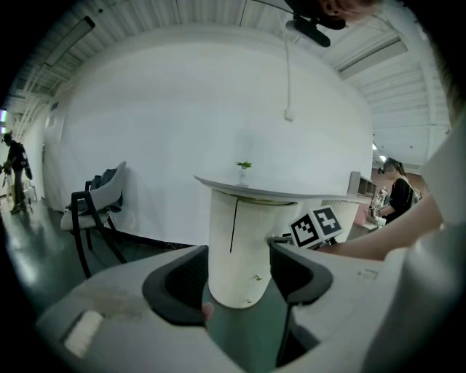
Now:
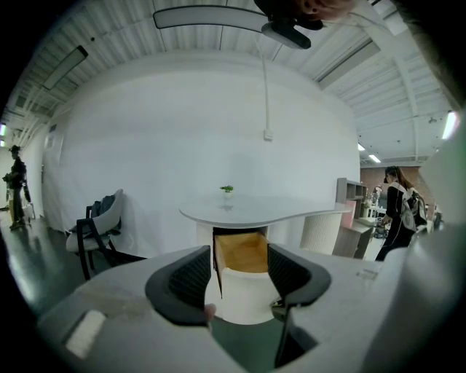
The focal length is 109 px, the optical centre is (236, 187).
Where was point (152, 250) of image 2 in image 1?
[155, 230]
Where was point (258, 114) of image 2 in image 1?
[279, 92]
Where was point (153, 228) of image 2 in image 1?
[158, 206]
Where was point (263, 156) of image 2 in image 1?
[282, 136]
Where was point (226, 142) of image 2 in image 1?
[245, 117]
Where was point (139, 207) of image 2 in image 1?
[143, 183]
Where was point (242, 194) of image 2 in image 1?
[258, 173]
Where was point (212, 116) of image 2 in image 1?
[231, 89]
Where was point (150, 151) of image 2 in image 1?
[159, 121]
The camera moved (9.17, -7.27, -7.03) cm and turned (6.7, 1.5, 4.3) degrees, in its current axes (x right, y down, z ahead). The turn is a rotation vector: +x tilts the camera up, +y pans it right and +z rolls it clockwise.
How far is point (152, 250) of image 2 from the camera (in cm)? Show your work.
In image 1: (155, 230)
Lens distortion: too large to triangulate
Depth by eye ≈ 80.1 cm
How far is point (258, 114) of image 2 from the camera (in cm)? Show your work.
In image 1: (279, 92)
Lens distortion: too large to triangulate
Depth by eye ≈ 93.6 cm
